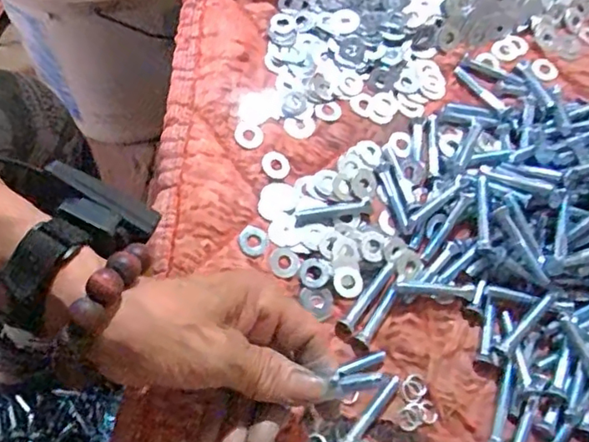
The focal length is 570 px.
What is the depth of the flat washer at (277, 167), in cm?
43.1
